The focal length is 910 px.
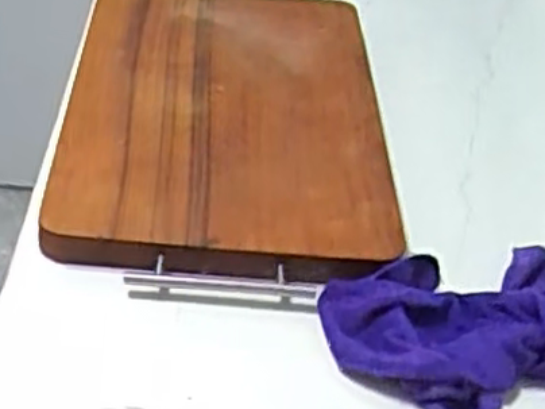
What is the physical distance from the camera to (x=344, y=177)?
0.796 metres

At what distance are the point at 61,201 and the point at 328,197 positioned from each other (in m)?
0.223

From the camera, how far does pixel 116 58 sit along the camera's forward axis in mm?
896

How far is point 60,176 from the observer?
0.759 m

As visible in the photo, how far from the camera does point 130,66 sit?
86.7 cm

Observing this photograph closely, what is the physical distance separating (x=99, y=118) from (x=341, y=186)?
0.757 ft

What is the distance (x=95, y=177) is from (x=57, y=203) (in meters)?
0.040

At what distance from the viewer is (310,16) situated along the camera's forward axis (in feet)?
3.289

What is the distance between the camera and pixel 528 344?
0.677m

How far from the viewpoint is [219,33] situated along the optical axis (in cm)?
98.7

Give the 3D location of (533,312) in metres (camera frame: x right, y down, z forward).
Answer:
(0.187, 0.078, 0.675)

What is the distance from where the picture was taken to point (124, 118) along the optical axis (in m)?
0.814

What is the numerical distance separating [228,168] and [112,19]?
29.6 cm

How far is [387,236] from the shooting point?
2.441 feet

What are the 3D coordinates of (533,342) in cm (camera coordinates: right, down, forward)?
(18.8, 10.0, 67.7)

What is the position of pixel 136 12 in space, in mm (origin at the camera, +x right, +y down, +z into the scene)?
(-148, -208, 976)
